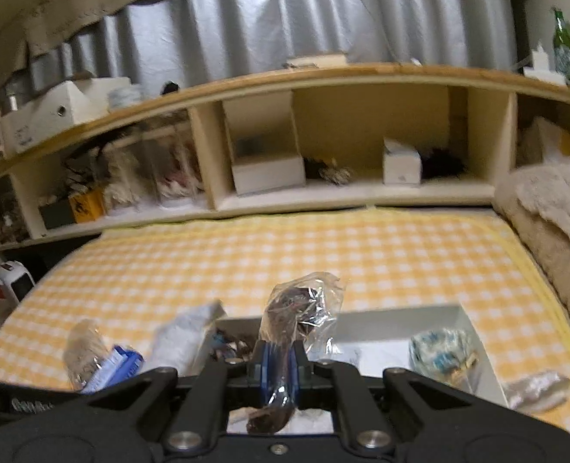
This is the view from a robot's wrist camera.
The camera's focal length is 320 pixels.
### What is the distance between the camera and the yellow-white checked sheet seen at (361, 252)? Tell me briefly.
It's 551mm away.

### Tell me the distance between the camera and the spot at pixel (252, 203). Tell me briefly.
Its depth is about 752mm.

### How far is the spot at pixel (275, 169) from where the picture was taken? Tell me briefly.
786mm.

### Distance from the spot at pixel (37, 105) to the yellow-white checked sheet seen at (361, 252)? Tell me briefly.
Around 851mm, point to point.

